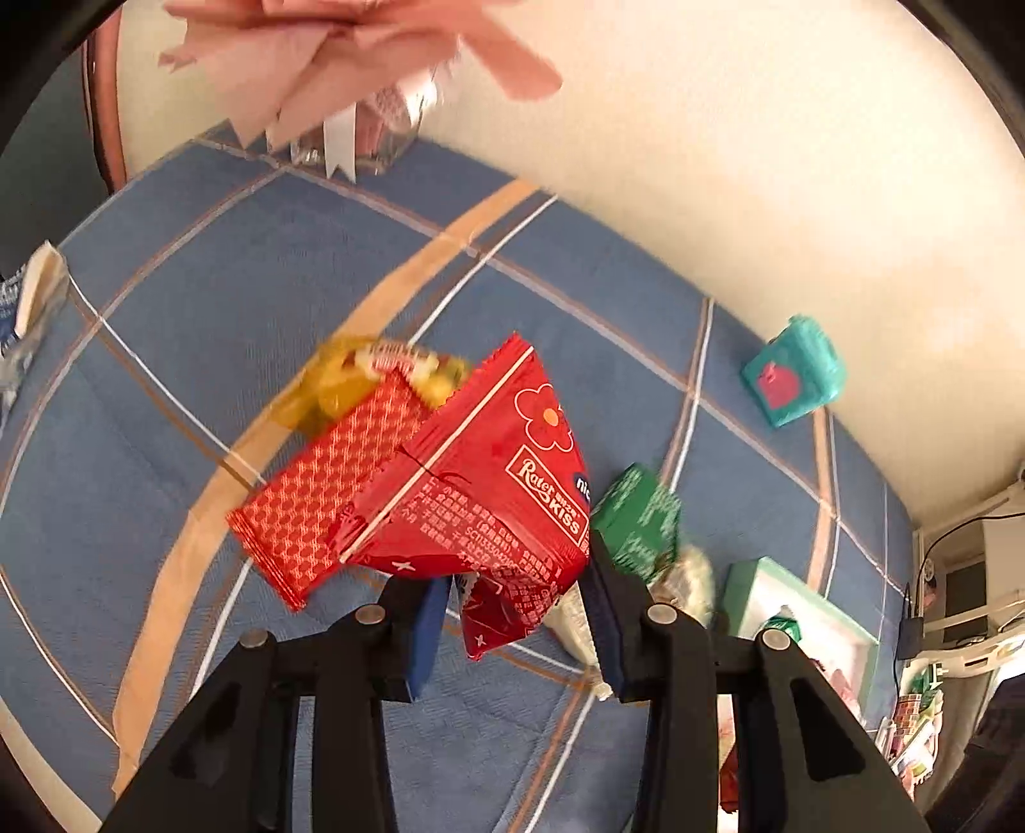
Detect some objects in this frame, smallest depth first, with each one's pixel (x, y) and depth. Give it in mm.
1. red patterned snack packet: [491, 490], 86 mm
2. pink paper flower: [547, 427], 100 mm
3. red patterned snack packet: [284, 527], 161 mm
4. yellow candy wrapper: [344, 370], 175 mm
5. clear plastic bag: [688, 584], 187 mm
6. green candy packet: [637, 518], 204 mm
7. green candy packet: [785, 620], 223 mm

